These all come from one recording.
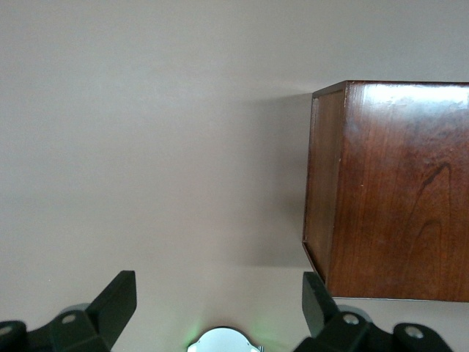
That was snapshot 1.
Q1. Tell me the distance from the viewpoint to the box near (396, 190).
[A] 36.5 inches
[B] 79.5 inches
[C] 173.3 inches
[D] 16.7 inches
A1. [D] 16.7 inches

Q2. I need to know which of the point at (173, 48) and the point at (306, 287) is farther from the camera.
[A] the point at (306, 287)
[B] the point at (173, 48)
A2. [B] the point at (173, 48)

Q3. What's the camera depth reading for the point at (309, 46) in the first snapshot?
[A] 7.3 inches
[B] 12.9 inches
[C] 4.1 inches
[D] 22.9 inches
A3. [D] 22.9 inches

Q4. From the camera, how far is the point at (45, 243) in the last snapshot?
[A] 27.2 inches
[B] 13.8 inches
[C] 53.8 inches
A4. [A] 27.2 inches

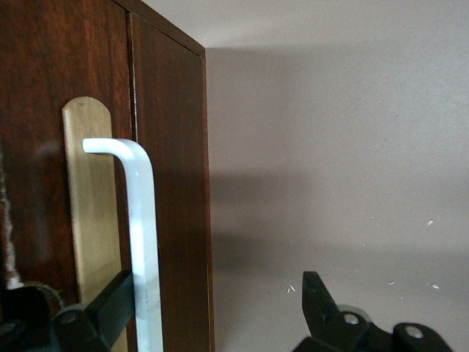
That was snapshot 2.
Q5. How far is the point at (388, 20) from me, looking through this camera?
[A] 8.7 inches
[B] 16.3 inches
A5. [A] 8.7 inches

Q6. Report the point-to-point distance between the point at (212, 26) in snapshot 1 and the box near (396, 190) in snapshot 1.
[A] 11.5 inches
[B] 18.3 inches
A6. [B] 18.3 inches

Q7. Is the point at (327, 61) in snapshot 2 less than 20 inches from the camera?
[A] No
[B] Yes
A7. [B] Yes

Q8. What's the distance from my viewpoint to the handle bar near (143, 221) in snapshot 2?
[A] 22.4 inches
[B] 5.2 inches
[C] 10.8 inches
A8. [B] 5.2 inches

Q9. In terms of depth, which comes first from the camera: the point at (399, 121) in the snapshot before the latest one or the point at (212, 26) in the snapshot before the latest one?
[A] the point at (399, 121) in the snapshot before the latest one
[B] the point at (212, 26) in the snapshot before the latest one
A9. [A] the point at (399, 121) in the snapshot before the latest one

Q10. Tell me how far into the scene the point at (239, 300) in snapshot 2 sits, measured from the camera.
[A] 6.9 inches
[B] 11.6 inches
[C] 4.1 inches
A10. [B] 11.6 inches

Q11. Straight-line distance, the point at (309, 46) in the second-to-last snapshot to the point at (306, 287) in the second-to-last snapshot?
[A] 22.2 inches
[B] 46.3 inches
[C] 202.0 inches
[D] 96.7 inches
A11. [A] 22.2 inches

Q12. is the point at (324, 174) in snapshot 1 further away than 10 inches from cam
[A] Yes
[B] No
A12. [A] Yes

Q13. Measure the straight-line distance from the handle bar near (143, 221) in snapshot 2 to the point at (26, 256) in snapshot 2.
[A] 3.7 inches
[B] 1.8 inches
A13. [B] 1.8 inches

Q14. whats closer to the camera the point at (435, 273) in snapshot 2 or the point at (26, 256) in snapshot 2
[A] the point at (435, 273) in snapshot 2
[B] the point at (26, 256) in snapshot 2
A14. [B] the point at (26, 256) in snapshot 2

